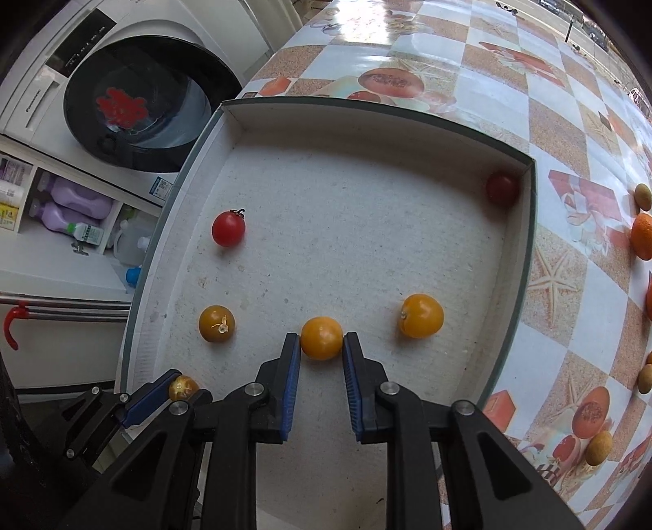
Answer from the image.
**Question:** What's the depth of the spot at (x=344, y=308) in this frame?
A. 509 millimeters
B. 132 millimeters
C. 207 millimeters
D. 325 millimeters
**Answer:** B. 132 millimeters

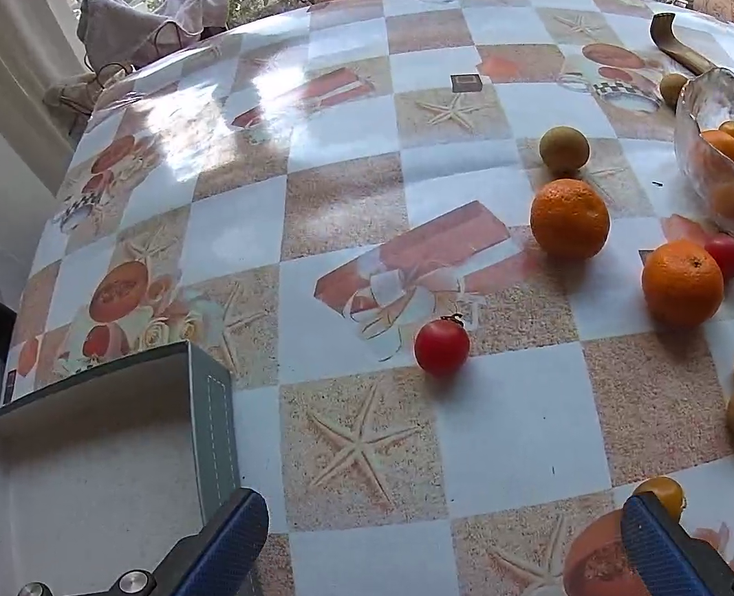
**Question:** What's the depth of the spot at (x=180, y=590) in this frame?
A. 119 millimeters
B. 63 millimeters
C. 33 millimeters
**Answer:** B. 63 millimeters

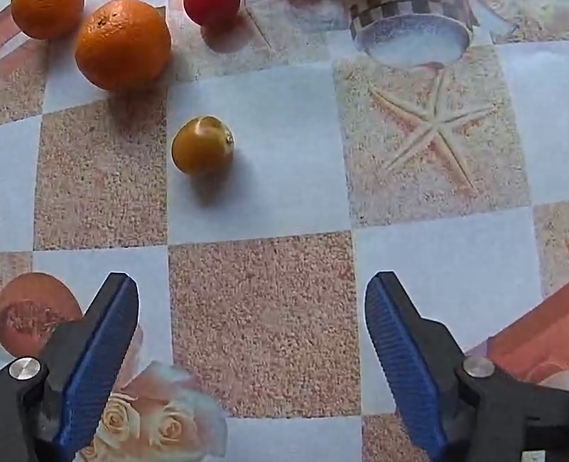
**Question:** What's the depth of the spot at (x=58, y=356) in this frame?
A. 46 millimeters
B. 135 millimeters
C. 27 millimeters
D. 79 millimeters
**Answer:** D. 79 millimeters

